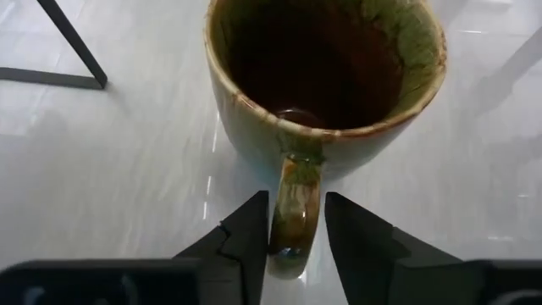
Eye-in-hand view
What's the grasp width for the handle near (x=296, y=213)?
About 0.6 inches

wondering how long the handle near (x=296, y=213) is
About 1.9 inches

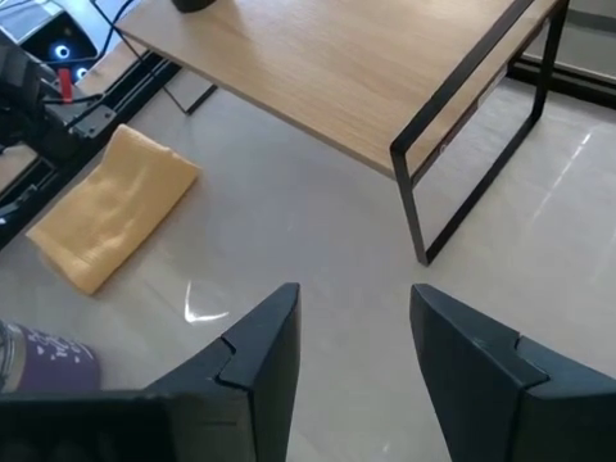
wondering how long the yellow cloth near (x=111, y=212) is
About 7.3 inches

